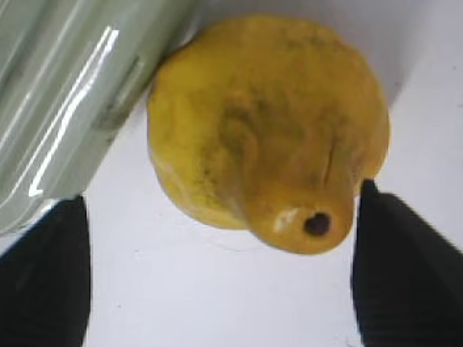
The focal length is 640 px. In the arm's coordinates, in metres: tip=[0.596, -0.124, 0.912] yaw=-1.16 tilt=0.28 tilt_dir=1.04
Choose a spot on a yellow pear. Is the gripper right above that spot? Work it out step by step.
Yellow pear: pixel (268, 111)
Going straight down, the gripper lands at: (242, 180)
Gap right in the image ≈ 0.005 m
Gap up in the image ≈ 0.013 m
Image right, in the arm's axes = (cos(yaw), sin(yaw)) = (cos(-1.16), sin(-1.16)) = (0.399, -0.917)
Image up, in the arm's axes = (-sin(yaw), cos(yaw)) = (0.917, 0.399)
Move = gap right × image right + gap up × image up = 0.005 × (0.399, -0.917) + 0.013 × (0.917, 0.399) = (0.014, 0.001) m
Target = tip + move = (0.596, -0.124) + (0.014, 0.001) = (0.610, -0.123) m
Distance to move = √(0.014² + 0.001²) = 0.014 m
Lined up (within 0.02 m)? 0.014 < 0.02, so yes
